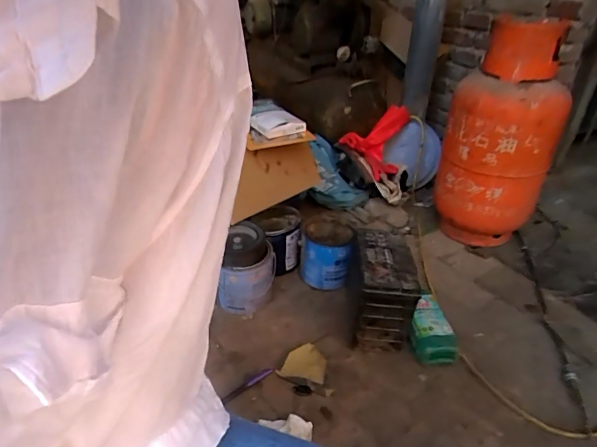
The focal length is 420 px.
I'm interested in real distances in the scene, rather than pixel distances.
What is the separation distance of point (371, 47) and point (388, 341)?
1.146 metres

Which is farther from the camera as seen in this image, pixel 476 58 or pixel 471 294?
pixel 476 58

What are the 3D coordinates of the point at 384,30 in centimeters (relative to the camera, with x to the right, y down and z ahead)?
(39.9, -89.0, 193.4)

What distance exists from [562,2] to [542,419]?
136.3cm

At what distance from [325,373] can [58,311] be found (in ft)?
2.813

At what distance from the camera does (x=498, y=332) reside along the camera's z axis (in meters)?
1.067

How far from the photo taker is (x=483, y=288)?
1.252 m

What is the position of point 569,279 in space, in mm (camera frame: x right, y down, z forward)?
(770, 160, 1192)

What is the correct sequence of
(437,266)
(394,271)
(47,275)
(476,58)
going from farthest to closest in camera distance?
(476,58), (437,266), (394,271), (47,275)

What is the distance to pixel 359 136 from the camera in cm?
163.7

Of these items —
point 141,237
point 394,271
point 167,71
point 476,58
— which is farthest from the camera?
point 476,58

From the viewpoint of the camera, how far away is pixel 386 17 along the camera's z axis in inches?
75.64

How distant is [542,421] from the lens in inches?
33.86

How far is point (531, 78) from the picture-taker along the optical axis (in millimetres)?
1169

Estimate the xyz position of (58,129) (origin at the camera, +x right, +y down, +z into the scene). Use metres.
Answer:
(-0.096, -0.037, 0.168)

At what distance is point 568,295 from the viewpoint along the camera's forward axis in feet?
3.880

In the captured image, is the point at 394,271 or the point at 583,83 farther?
the point at 583,83

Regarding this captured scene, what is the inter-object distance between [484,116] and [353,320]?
0.681 m

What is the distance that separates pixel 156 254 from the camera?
232mm

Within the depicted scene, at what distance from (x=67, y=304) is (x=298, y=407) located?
2.770 ft

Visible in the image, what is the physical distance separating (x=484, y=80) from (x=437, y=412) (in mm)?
889

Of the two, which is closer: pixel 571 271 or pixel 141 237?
pixel 141 237

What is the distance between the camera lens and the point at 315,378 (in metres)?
0.946
